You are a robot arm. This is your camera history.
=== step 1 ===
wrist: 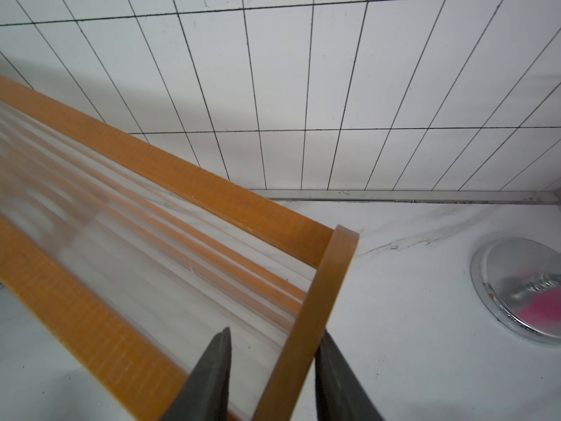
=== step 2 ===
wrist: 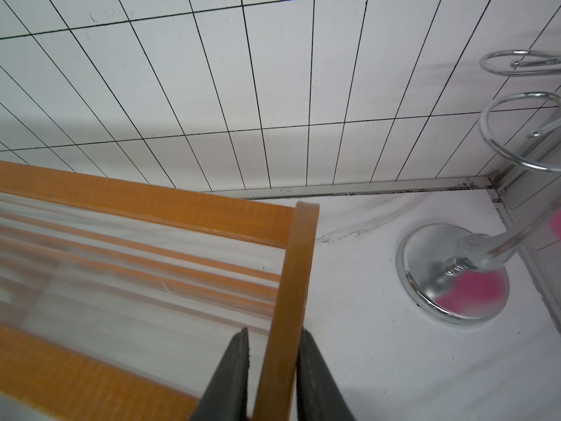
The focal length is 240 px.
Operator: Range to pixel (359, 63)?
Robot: 30.9 cm
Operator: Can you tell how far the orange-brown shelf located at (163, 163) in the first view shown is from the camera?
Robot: 13.2 cm
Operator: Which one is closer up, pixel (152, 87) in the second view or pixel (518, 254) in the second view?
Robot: Pixel (152, 87) in the second view
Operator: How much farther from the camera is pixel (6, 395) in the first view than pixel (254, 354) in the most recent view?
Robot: 23.7 cm
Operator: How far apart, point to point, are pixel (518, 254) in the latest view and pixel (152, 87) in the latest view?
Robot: 62.5 cm
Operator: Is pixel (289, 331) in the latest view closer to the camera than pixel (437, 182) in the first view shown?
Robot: Yes
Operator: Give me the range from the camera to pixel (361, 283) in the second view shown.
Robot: 39.1 cm
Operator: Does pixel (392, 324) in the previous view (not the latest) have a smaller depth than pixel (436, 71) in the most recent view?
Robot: No
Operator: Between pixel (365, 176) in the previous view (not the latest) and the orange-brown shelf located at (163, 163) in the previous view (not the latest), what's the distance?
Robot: 41.7 cm
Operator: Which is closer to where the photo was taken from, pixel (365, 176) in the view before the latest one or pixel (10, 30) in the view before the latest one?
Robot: Pixel (10, 30) in the view before the latest one
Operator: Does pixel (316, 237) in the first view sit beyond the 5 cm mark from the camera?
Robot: Yes
